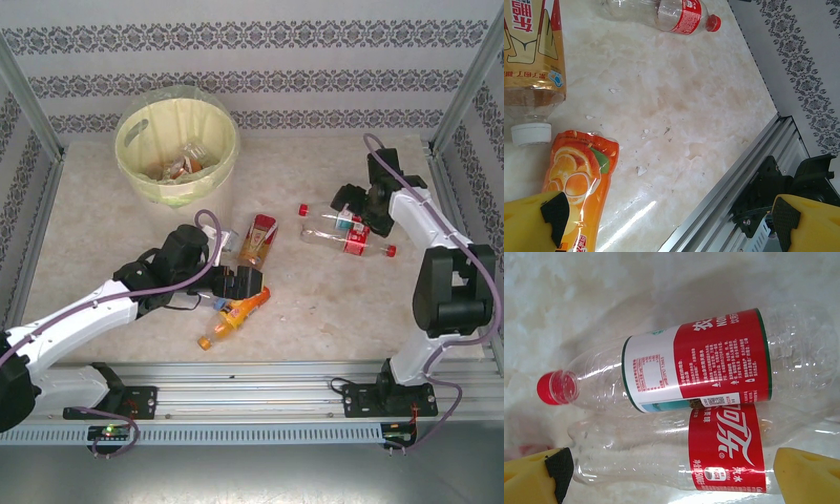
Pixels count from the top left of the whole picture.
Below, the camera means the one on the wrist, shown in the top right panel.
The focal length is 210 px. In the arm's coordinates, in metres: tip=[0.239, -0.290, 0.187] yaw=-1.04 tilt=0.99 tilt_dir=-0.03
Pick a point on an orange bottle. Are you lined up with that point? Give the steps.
Orange bottle: pixel (577, 183)
Where the gripper would land if lowered straight down: (588, 200)
Gap right in the image ≈ -0.011 m
Gap up in the image ≈ 0.012 m
Image right, in the arm's axes = (cos(yaw), sin(yaw)) = (cos(-1.04), sin(-1.04)) = (0.506, -0.862)
Image up, in the arm's axes = (-sin(yaw), cos(yaw)) = (0.862, 0.506)
Move = gap right × image right + gap up × image up = -0.011 × (0.506, -0.862) + 0.012 × (0.862, 0.506) = (0.005, 0.016) m
Goal = tip + move = (0.239, -0.290) + (0.005, 0.016) = (0.244, -0.274) m
Distance to move = √(0.005² + 0.016²) = 0.017 m
Lined up (within 0.02 m)? 0.017 < 0.02, so yes
